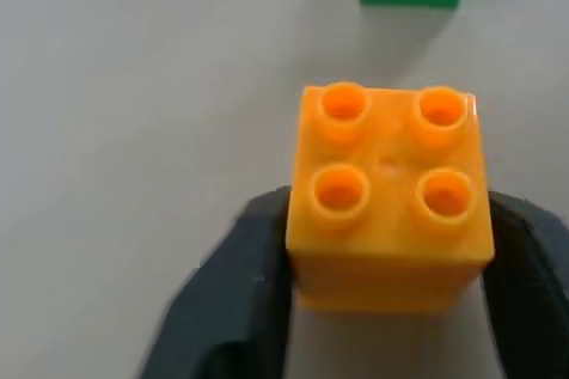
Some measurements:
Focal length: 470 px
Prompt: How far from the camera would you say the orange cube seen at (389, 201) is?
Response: approximately 7.8 centimetres

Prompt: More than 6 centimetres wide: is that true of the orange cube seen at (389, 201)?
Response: no

